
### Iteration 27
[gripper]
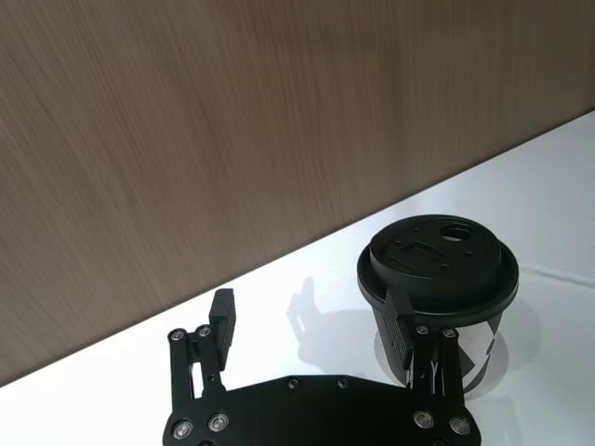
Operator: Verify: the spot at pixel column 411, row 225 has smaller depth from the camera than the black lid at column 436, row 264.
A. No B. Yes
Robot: A.
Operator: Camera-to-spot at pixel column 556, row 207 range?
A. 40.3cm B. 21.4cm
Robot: A.
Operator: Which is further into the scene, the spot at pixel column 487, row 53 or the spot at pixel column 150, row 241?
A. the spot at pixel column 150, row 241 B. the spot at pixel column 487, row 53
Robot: B.

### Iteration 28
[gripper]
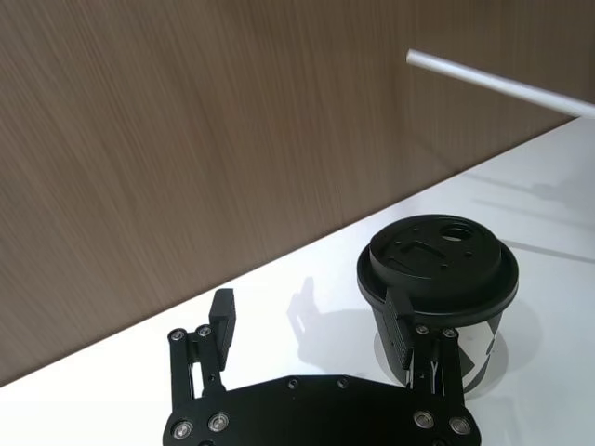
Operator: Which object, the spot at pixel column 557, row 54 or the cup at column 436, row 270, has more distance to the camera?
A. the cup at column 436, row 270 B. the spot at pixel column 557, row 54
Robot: B.
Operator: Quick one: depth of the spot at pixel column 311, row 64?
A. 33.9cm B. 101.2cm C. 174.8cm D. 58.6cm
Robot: A.
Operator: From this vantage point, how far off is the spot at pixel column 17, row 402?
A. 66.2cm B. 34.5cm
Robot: B.
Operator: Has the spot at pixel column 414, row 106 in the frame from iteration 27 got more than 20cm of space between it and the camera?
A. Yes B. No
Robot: A.
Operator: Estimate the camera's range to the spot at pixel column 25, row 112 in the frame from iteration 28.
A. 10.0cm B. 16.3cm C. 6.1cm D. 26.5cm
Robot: D.
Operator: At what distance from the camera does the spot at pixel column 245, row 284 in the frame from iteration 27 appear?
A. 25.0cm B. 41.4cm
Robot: B.
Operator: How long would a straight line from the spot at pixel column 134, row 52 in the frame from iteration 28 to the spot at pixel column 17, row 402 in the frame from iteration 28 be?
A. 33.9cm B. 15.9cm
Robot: A.
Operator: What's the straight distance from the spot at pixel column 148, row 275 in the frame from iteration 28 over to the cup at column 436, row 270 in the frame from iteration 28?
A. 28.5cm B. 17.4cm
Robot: A.
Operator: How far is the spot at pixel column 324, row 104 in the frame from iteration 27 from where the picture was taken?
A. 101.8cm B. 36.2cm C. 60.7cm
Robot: B.
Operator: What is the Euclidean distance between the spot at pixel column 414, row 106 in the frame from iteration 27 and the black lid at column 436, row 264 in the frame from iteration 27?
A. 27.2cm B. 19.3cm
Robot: A.
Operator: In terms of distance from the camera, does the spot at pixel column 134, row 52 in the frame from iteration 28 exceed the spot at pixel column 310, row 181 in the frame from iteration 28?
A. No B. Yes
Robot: A.
